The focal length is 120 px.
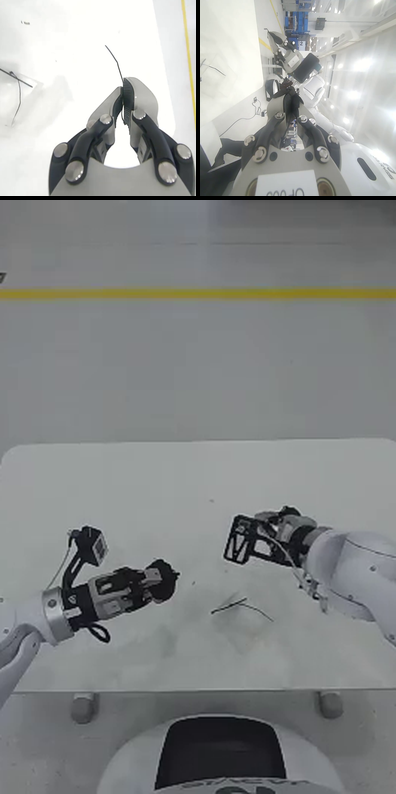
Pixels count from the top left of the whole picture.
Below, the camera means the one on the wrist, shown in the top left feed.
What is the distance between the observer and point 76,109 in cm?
29.9

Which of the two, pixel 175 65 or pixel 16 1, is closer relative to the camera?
pixel 16 1

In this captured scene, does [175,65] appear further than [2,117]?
Yes

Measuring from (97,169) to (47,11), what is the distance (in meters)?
0.286

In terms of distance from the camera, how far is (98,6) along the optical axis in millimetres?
282

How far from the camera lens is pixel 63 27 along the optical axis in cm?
26.0

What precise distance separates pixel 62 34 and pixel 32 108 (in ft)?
0.514

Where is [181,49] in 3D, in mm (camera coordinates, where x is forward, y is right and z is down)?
(1564, 1263, -730)

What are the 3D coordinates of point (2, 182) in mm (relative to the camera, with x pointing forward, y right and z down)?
(263, -156, 140)

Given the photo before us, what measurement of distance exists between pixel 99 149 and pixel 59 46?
24.1 centimetres

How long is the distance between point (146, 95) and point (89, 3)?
0.286m

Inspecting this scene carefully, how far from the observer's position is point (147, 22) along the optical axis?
0.356 m

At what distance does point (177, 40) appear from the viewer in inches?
58.87

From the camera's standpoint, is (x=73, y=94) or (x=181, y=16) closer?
(x=73, y=94)

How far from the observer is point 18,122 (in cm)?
25.8

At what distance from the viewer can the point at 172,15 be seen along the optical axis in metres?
1.374

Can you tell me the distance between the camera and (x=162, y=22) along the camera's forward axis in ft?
4.325
